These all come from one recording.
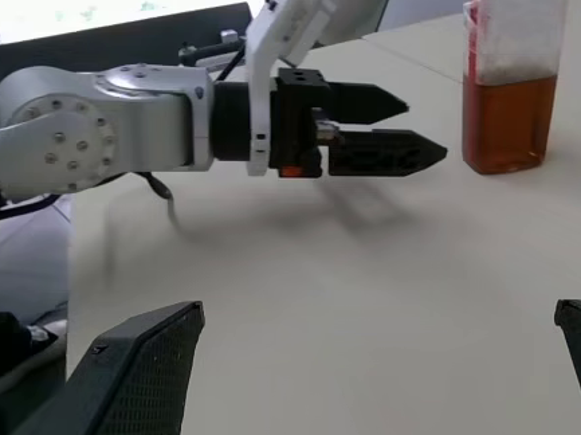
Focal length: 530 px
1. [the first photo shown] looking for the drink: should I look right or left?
Right.
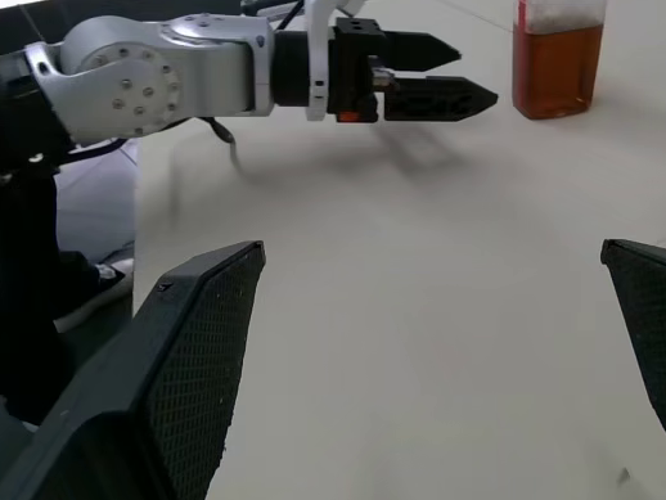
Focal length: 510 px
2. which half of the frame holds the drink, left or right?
Right.
